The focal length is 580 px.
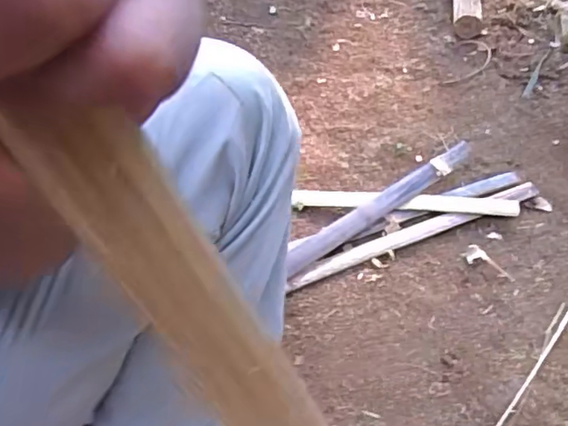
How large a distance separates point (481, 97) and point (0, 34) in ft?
3.55

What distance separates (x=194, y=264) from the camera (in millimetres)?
157

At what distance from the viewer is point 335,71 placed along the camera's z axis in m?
1.18

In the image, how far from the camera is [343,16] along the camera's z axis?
1.35 m

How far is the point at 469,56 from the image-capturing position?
3.815ft

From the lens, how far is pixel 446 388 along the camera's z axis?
0.65 m

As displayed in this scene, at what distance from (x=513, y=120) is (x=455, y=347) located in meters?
0.52

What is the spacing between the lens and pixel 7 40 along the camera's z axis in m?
0.10

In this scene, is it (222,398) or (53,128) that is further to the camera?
(222,398)

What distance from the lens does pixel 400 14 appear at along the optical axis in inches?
52.14

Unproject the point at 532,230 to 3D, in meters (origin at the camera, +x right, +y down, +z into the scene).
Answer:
(0.377, 0.026, 0.816)

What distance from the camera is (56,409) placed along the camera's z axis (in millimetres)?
422

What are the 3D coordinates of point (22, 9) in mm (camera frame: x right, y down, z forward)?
(-35, -29, 92)

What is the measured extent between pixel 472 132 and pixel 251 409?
905mm

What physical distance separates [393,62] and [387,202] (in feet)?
1.46

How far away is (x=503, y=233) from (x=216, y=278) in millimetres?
744

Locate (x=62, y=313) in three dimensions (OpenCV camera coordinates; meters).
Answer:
(-0.125, 0.060, 0.387)

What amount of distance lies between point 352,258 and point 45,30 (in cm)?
73.3

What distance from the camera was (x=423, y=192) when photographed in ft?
2.88
